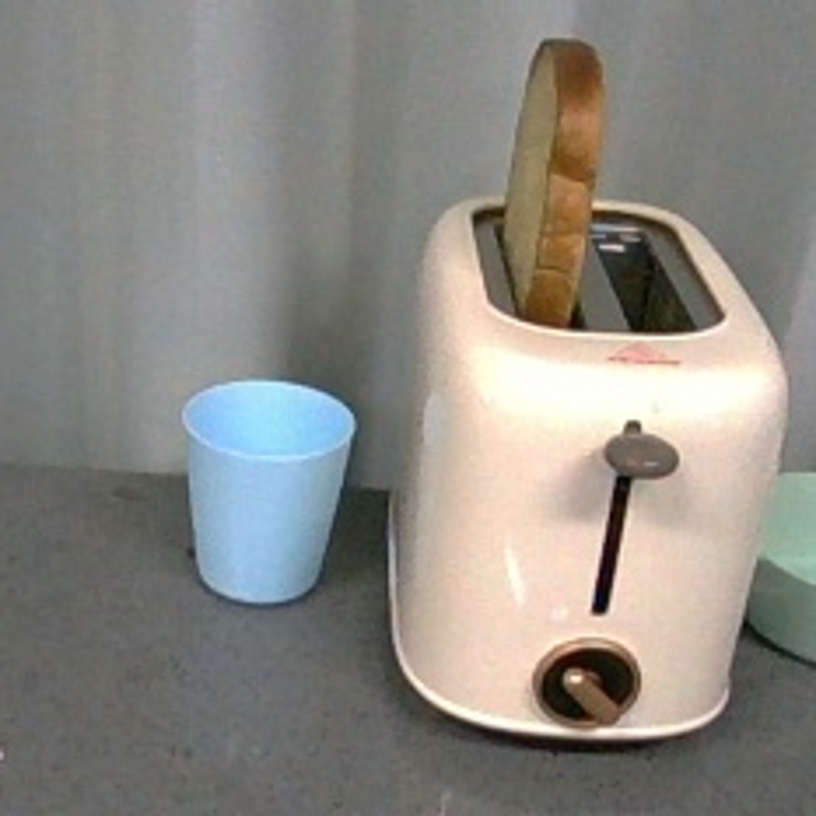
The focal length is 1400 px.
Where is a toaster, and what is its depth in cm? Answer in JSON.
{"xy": [586, 481], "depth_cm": 49.4}
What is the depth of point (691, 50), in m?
0.659
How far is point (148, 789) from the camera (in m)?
0.539
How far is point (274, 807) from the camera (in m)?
0.534
